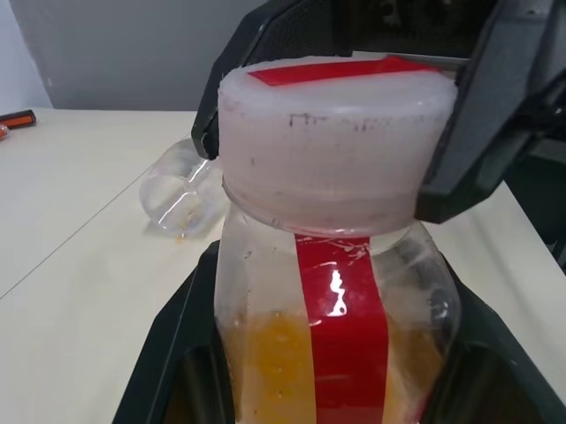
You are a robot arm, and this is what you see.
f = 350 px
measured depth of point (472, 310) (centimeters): 6.6
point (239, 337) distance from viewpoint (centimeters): 6.2
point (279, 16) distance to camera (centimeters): 8.4
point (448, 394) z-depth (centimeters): 6.4
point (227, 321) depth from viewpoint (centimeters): 6.3
